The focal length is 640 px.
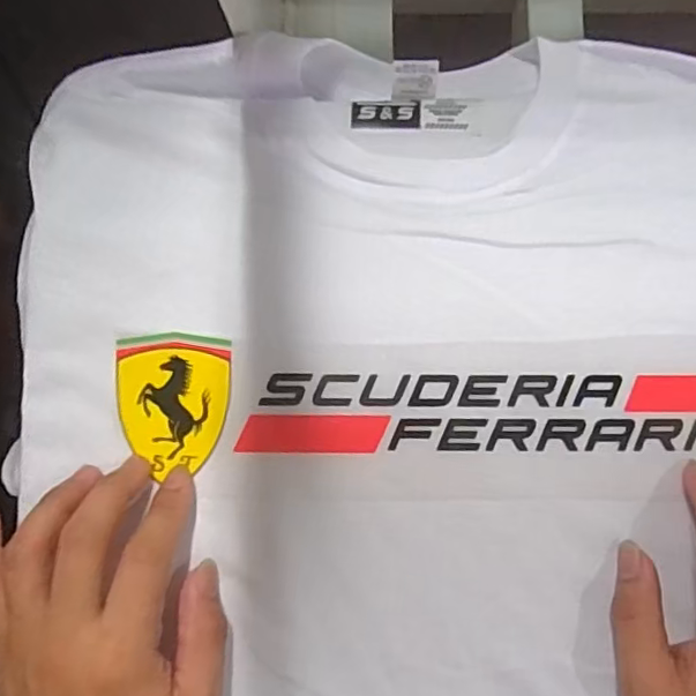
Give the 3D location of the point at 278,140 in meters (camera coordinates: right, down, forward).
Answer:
(-0.037, -0.112, 0.348)

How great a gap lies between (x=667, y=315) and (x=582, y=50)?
162 mm

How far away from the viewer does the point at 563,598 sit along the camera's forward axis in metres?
0.316

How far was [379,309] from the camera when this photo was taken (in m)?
0.329

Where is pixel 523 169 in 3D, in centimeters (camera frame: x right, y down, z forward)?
(9.5, -9.6, 34.2)

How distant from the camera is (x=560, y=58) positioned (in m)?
0.362

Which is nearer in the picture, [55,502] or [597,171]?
[55,502]

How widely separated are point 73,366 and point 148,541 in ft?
0.333

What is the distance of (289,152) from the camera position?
0.345 metres

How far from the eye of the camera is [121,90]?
0.365m

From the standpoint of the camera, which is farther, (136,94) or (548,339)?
(136,94)

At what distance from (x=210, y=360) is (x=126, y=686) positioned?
0.148 meters

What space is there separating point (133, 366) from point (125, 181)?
10.1 centimetres

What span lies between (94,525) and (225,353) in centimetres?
10.0

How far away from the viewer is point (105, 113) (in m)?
0.363

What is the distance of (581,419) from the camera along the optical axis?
321 millimetres

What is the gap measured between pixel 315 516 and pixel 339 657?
69 mm

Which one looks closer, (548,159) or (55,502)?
(55,502)

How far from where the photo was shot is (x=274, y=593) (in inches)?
12.71

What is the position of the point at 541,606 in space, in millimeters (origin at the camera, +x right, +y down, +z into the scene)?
(96, 128, 316)

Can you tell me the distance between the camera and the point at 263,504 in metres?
0.327
